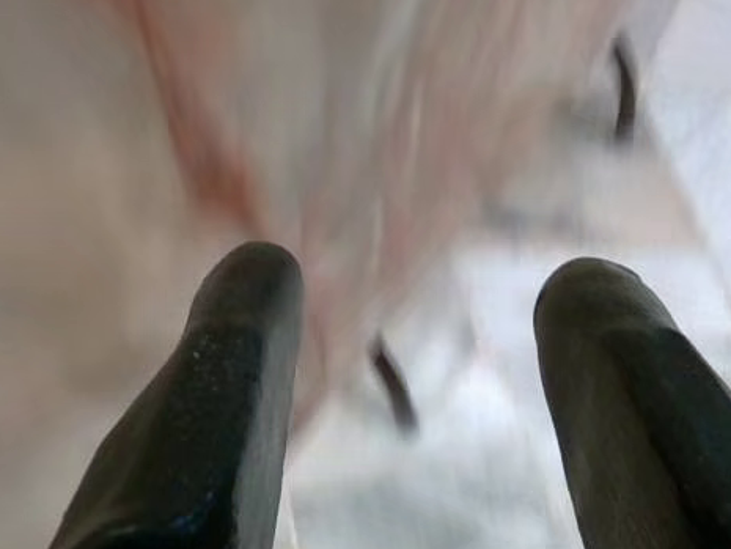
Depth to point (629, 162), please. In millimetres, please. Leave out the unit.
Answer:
840
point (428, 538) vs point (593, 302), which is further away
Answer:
point (428, 538)
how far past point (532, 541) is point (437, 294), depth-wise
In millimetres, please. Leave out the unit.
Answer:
100
